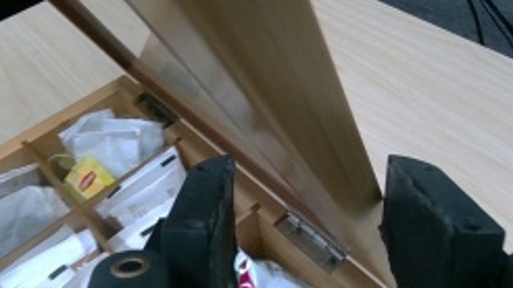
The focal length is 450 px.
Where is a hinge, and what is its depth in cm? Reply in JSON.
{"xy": [328, 255], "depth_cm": 21.9}
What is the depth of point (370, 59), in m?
0.425
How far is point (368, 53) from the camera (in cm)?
43.2
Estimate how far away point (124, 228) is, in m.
0.260
